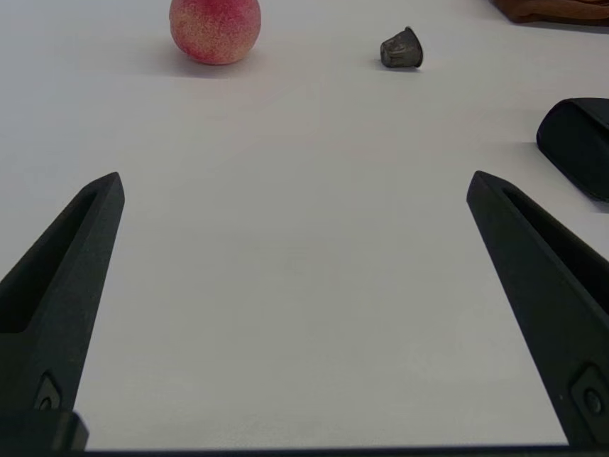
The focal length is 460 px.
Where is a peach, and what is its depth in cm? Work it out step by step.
Pixel: (214, 10)
Edge pixels: (169, 11), (260, 11)
Span in the image = 260 - 169 = 91 px
Physical span ≈ 7.1 cm
Distance = focal length × physical span / span in the image = 460 × 7.1 / 91 = 35.9 cm
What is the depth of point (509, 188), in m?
0.105
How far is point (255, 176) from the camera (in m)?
0.281
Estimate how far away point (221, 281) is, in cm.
22.1
